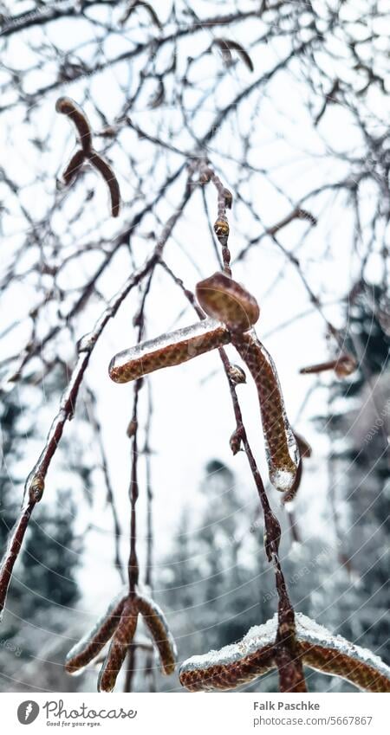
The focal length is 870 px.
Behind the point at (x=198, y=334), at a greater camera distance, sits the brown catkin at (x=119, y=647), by 4.3 centimeters.
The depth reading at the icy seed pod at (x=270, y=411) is 15.7 centimeters.
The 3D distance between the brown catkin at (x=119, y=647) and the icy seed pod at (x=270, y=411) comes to 7.4 centimeters.
